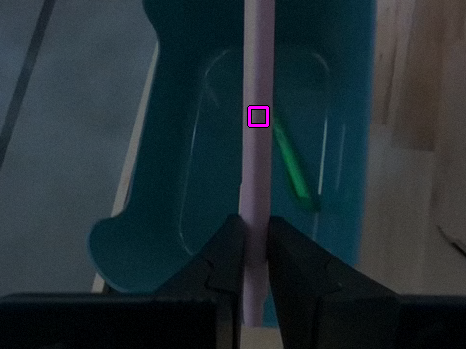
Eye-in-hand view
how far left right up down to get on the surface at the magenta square Left by 0.00 m, up by 0.04 m.
